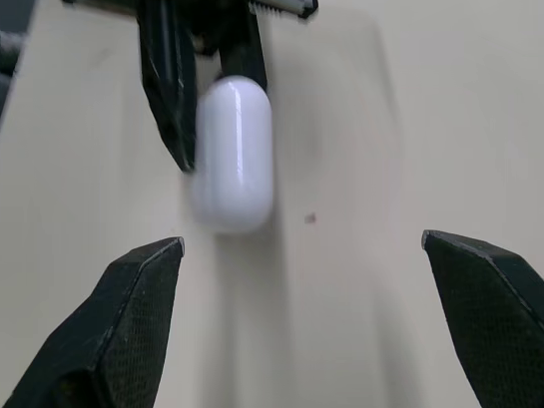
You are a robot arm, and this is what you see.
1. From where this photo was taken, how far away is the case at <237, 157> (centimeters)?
13.3 cm.
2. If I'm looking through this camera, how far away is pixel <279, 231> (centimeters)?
21.3 cm.
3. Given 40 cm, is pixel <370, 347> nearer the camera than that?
Yes.
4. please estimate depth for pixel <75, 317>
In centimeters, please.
6.5 cm.
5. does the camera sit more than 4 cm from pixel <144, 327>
Yes.
